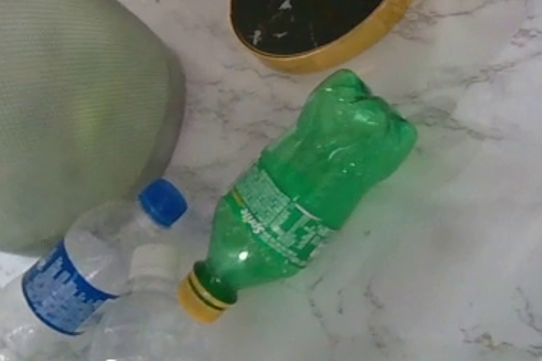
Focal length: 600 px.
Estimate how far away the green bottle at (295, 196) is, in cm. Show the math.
True size ≈ 14.2 cm
Endpoints: (211, 292), (382, 99)
Size in pixels = √((382 − 211)² + (292 − 99)²) = 258 px
Depth = focal length × true size ÷ size in pixels = 600 × 14.2 ÷ 258 = 33.0 cm
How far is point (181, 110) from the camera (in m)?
0.469
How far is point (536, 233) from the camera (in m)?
0.285
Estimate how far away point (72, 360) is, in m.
0.356
